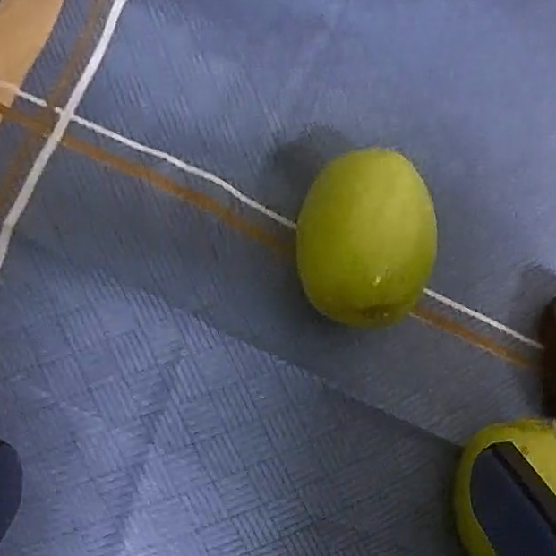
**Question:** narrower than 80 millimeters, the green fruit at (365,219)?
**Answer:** Yes

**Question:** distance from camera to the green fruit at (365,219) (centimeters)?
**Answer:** 13.4

